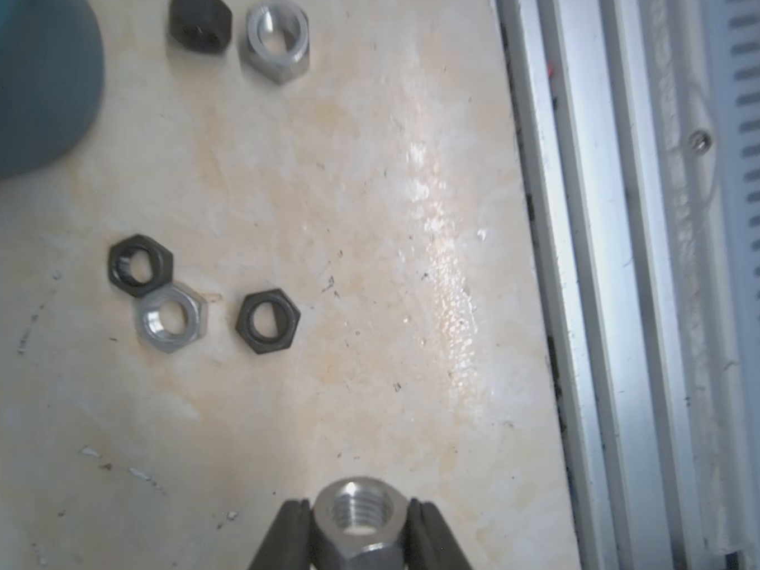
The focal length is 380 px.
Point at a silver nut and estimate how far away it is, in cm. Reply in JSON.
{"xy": [276, 17], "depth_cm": 14.9}
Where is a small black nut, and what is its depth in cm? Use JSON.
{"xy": [202, 19], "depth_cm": 13.8}
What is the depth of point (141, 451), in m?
0.157
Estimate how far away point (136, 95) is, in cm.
14.9
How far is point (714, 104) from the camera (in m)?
0.177
